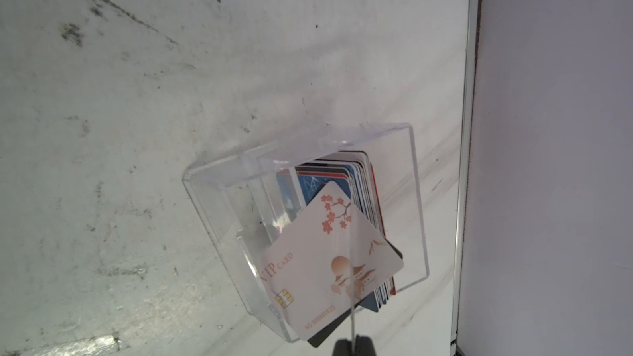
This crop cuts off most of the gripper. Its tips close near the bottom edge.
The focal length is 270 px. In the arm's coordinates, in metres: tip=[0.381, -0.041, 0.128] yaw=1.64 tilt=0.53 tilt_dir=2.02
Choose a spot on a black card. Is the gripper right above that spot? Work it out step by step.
Black card: pixel (320, 337)
Spot straight below the gripper: (296, 268)
Offset right in the picture ≈ 0.011 m
Offset up in the picture ≈ -0.043 m
Picture right, in the arm's axes = (cos(yaw), sin(yaw)) = (cos(1.64), sin(1.64)) = (-0.069, 0.998)
Picture up, in the arm's axes = (-sin(yaw), cos(yaw)) = (-0.998, -0.069)
Move = offset right × picture right + offset up × picture up = 0.011 × (-0.069, 0.998) + (-0.043) × (-0.998, -0.069) = (0.042, 0.014) m
Target = tip + move = (0.381, -0.041) + (0.042, 0.014) = (0.423, -0.027) m
Distance to move = √(0.042² + 0.014²) = 0.044 m
Lined up (within 0.02 m)? 0.044 ≥ 0.02, so no
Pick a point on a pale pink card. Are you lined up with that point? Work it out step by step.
Pale pink card: pixel (312, 266)
Spot straight below the gripper: (296, 268)
Offset right in the picture ≈ 0.007 m
Offset up in the picture ≈ 0.002 m
Picture right, in the arm's axes = (cos(yaw), sin(yaw)) = (cos(1.64), sin(1.64)) = (-0.069, 0.998)
Picture up, in the arm's axes = (-sin(yaw), cos(yaw)) = (-0.998, -0.069)
Move = offset right × picture right + offset up × picture up = 0.007 × (-0.069, 0.998) + 0.002 × (-0.998, -0.069) = (-0.002, 0.007) m
Target = tip + move = (0.381, -0.041) + (-0.002, 0.007) = (0.379, -0.034) m
Distance to move = √((-0.002)² + 0.007²) = 0.007 m
Lined up (within 0.02 m)? 0.007 < 0.02, so yes
